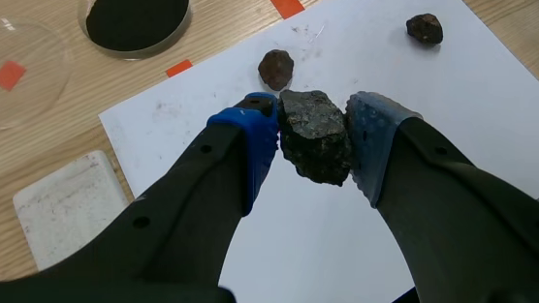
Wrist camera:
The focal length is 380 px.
- What is the distance between the camera and the dark mineral?
- Looks like 5.1 in.
- the dark mineral broader than 2 in
Reply YES or NO.
- NO
- What is the length of the dark mineral at its widest or tallest, whichever is longer?
- It's about 1.4 in long.
- what is distance of the white streak plate to the camera
- The depth is 9.3 in.
